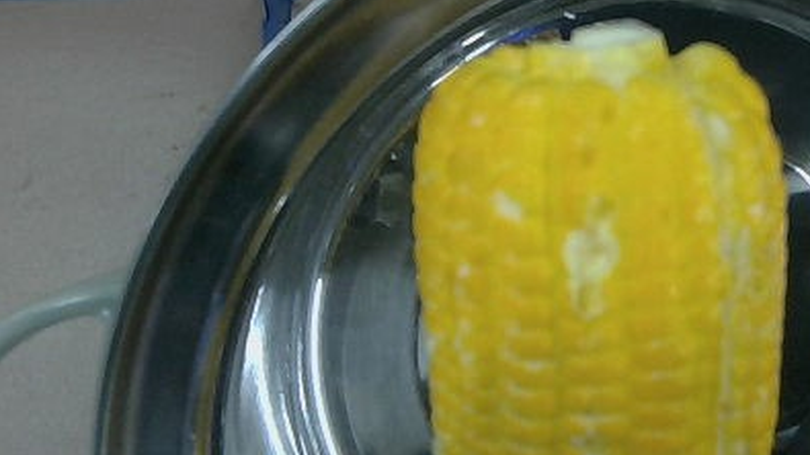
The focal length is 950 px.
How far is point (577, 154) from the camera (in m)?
0.13
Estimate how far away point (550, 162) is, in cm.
12.6
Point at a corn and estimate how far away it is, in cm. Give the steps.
Position in the image: (603, 351)
Edge pixels: (425, 340), (782, 340)
Span in the image = 782 − 425 = 357 px
Physical span ≈ 5.2 cm
Depth = focal length × physical span / span in the image = 950 × 5.2 / 357 = 13.8 cm
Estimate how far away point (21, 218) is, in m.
0.29
